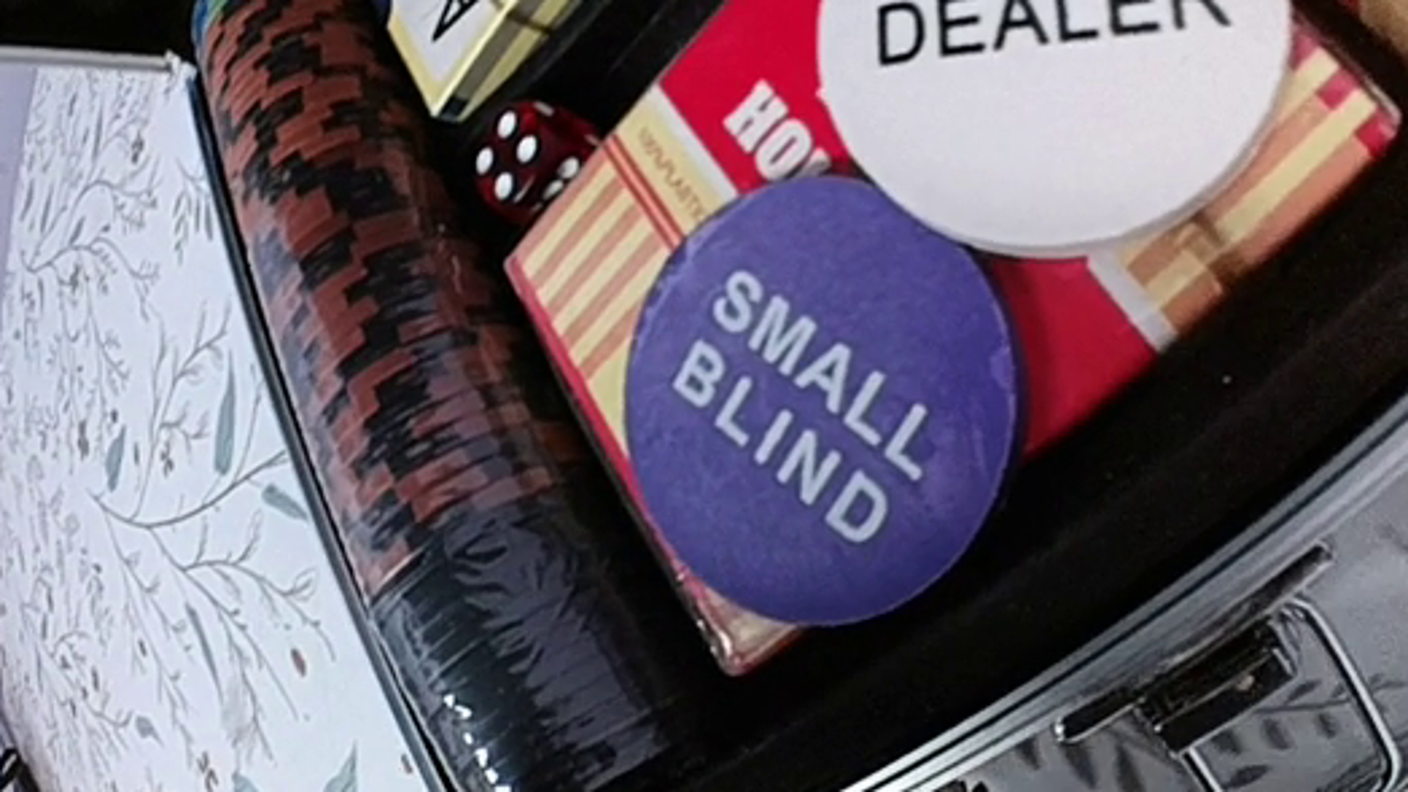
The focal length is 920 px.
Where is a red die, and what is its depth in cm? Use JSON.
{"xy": [534, 152], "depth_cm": 13.0}
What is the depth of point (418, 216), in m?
0.13
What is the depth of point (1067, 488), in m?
0.08
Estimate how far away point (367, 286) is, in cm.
12.7
